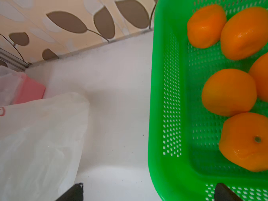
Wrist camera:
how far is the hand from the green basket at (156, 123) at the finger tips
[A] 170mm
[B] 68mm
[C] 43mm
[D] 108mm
D
